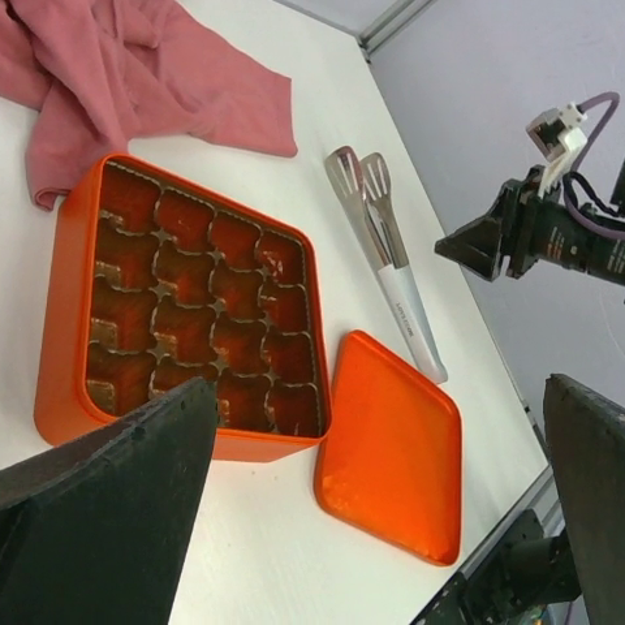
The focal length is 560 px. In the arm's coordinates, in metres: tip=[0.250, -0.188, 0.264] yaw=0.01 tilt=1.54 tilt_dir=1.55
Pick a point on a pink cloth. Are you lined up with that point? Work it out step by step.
Pink cloth: pixel (125, 74)
Where the gripper would land if lowered vertically: (29, 557)
Gap right in the image: about -0.061 m, after correcting for the viewing angle (in raw pixels, the point is right of the landing spot)
Gap up in the image: about 0.350 m
Image right, in the arm's axes = (cos(yaw), sin(yaw)) = (cos(0.01), sin(0.01)) = (1.000, 0.010)
Image up, in the arm's axes = (-sin(yaw), cos(yaw)) = (-0.010, 1.000)
Move = gap right * image right + gap up * image up = -0.061 * (1.000, 0.010) + 0.350 * (-0.010, 1.000) = (-0.065, 0.349) m
Target = tip + move = (0.250, -0.188) + (-0.065, 0.349) = (0.185, 0.161) m
Length of the move = sqrt((-0.065)^2 + 0.349^2) = 0.355 m
Lined up (within 0.02 m)? 0.355 >= 0.02, so no
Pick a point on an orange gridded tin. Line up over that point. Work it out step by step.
Orange gridded tin: pixel (182, 296)
Where the gripper would land if lowered vertically: (29, 557)
Gap right in the image: about 0.030 m
Gap up in the image: about 0.171 m
Image right, in the arm's axes = (cos(yaw), sin(yaw)) = (cos(0.01), sin(0.01)) = (1.000, 0.010)
Image up, in the arm's axes = (-sin(yaw), cos(yaw)) = (-0.010, 1.000)
Move = gap right * image right + gap up * image up = 0.030 * (1.000, 0.010) + 0.171 * (-0.010, 1.000) = (0.028, 0.171) m
Target = tip + move = (0.250, -0.188) + (0.028, 0.171) = (0.278, -0.017) m
Length of the move = sqrt(0.028^2 + 0.171^2) = 0.173 m
Lined up before the move (within 0.02 m)? 0.173 >= 0.02, so no
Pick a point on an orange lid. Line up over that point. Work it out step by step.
Orange lid: pixel (389, 452)
Where the gripper would land if lowered vertically: (29, 557)
Gap right in the image: about 0.276 m
Gap up in the image: about 0.142 m
Image right, in the arm's axes = (cos(yaw), sin(yaw)) = (cos(0.01), sin(0.01)) = (1.000, 0.010)
Image up, in the arm's axes = (-sin(yaw), cos(yaw)) = (-0.010, 1.000)
Move = gap right * image right + gap up * image up = 0.276 * (1.000, 0.010) + 0.142 * (-0.010, 1.000) = (0.275, 0.145) m
Target = tip + move = (0.250, -0.188) + (0.275, 0.145) = (0.525, -0.043) m
Length of the move = sqrt(0.275^2 + 0.145^2) = 0.311 m
Lined up before the move (within 0.02 m)? 0.311 >= 0.02, so no
